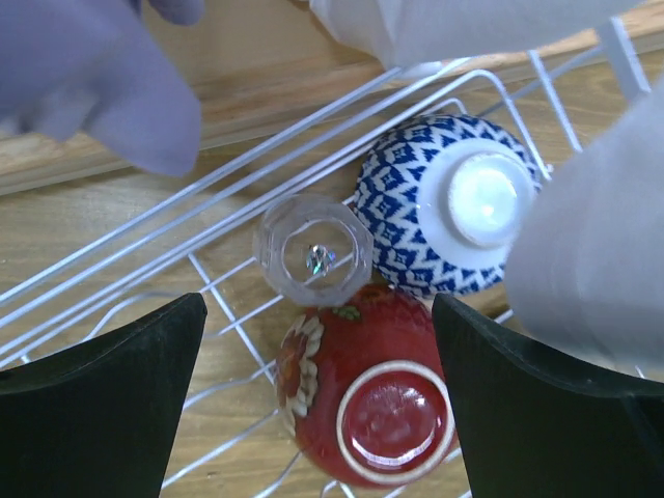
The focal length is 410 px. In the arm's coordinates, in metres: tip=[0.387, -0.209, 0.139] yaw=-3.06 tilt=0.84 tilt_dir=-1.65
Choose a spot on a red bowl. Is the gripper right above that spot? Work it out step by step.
Red bowl: at (363, 396)
Spot straight below the gripper: (308, 293)
Offset right in the picture ≈ 0.026 m
Offset up in the picture ≈ -0.050 m
Picture right, in the arm's axes = (cos(yaw), sin(yaw)) = (cos(-3.06), sin(-3.06)) = (-0.997, -0.082)
Picture up, in the arm's axes = (-sin(yaw), cos(yaw)) = (0.082, -0.997)
Move = offset right * picture right + offset up * picture up = 0.026 * (-0.997, -0.082) + (-0.050) * (0.082, -0.997) = (-0.030, 0.048) m
New position = tip + move = (0.387, -0.209) + (-0.030, 0.048) = (0.357, -0.161) m
Distance to move = sqrt((-0.030)^2 + 0.048^2) = 0.057 m
Lined up (within 0.02 m)? 0.057 >= 0.02, so no
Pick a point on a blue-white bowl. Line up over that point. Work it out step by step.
Blue-white bowl: at (446, 189)
Spot straight below the gripper: (308, 293)
Offset right in the picture ≈ 0.071 m
Offset up in the picture ≈ 0.048 m
Picture right, in the arm's axes = (cos(yaw), sin(yaw)) = (cos(-3.06), sin(-3.06)) = (-0.997, -0.082)
Picture up, in the arm's axes = (-sin(yaw), cos(yaw)) = (0.082, -0.997)
Move = offset right * picture right + offset up * picture up = 0.071 * (-0.997, -0.082) + 0.048 * (0.082, -0.997) = (-0.067, -0.054) m
New position = tip + move = (0.387, -0.209) + (-0.067, -0.054) = (0.320, -0.263) m
Distance to move = sqrt((-0.067)^2 + (-0.054)^2) = 0.086 m
Lined up to begin with (within 0.02 m)? 0.086 >= 0.02, so no
